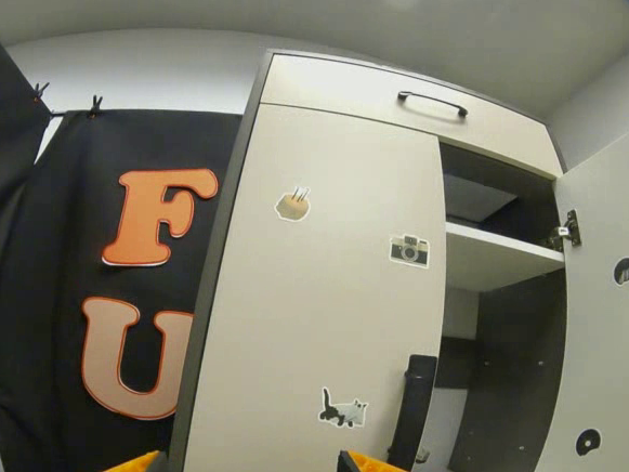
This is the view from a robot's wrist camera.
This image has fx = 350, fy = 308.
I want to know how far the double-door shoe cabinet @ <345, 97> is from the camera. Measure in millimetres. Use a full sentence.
In this image, the depth of the double-door shoe cabinet @ <345, 97> is roughly 510 mm.

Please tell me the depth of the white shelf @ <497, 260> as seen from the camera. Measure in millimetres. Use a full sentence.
Along the camera's viewing axis, the white shelf @ <497, 260> is 501 mm out.

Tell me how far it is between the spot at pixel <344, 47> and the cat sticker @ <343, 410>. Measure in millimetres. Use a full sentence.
The Euclidean distance from the spot at pixel <344, 47> to the cat sticker @ <343, 410> measures 2269 mm.

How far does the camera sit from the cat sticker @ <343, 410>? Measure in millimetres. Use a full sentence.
From the lens, the cat sticker @ <343, 410> is about 315 mm away.

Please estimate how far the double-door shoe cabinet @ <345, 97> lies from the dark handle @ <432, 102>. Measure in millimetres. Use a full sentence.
The distance from the double-door shoe cabinet @ <345, 97> to the dark handle @ <432, 102> is 156 mm.

